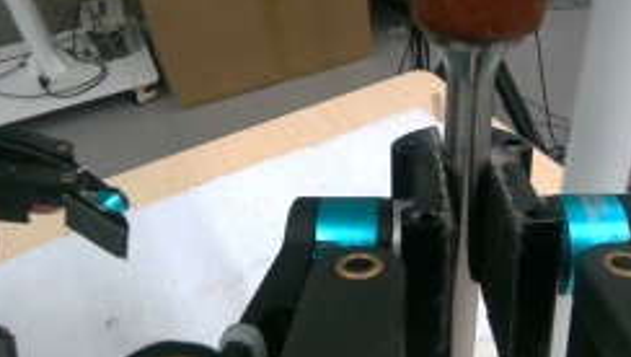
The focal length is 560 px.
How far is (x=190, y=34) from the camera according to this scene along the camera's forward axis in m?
1.85

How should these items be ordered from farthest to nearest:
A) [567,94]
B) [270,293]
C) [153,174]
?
[567,94], [153,174], [270,293]

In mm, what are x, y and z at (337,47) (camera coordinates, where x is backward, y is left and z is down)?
(-2048, -85, -478)

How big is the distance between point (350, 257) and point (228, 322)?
1.310ft

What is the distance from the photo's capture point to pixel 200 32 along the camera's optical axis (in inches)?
73.27

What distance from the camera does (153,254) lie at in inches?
20.59

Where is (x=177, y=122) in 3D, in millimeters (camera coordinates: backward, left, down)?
(-1921, 443, -185)

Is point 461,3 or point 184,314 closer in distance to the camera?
point 461,3

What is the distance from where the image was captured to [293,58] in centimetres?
201.3

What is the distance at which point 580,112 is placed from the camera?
0.465 ft

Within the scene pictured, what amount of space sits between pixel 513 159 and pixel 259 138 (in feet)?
1.91

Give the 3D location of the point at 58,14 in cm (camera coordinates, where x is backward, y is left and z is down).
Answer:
(-235.3, 100.1, -65.2)

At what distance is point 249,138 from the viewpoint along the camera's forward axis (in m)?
0.67

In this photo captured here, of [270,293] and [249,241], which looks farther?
[249,241]

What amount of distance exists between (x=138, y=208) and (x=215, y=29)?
1.38 metres

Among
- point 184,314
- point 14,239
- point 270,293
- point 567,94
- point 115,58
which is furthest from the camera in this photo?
point 115,58

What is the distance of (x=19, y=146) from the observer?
0.32 metres

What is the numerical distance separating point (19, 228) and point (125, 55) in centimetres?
170.2

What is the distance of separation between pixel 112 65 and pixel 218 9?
20.36 inches

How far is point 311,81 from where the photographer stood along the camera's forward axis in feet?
6.62

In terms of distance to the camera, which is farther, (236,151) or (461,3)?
(236,151)

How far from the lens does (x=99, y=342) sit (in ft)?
1.50
